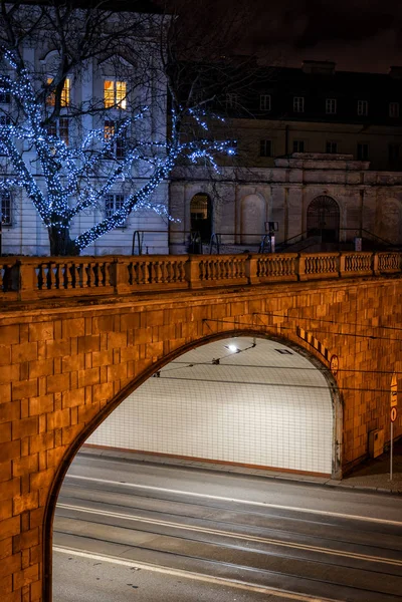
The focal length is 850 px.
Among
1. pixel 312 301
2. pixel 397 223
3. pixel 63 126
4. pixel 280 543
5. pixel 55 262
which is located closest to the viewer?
pixel 55 262

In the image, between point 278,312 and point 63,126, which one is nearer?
point 278,312

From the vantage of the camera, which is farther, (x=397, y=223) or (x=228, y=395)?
(x=397, y=223)

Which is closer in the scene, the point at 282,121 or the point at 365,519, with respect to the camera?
the point at 365,519

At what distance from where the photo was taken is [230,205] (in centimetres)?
4662

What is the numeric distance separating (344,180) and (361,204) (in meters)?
1.82

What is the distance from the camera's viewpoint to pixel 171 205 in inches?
1802

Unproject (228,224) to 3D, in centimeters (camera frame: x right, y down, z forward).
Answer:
(153, -425, 4691)

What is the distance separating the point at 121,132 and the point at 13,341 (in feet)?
54.7

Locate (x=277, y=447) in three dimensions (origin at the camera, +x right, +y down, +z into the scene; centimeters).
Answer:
(229, 439, 2527)

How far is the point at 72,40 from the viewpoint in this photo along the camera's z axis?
30.3m

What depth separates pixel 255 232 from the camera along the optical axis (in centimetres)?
4788

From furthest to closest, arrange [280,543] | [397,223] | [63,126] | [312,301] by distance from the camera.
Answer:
[397,223]
[63,126]
[312,301]
[280,543]

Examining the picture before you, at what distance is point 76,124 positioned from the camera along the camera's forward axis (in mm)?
35969

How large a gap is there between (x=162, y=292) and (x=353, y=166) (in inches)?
1363

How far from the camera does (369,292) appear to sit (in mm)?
25953

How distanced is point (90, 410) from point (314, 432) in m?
11.4

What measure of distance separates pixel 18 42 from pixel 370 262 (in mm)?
12566

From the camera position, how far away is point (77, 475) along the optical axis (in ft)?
81.4

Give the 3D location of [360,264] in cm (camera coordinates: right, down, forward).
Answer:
(490, -113, 2608)

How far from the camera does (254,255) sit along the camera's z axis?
794 inches

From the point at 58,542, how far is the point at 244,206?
31597 millimetres

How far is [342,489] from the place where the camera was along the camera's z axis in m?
23.6
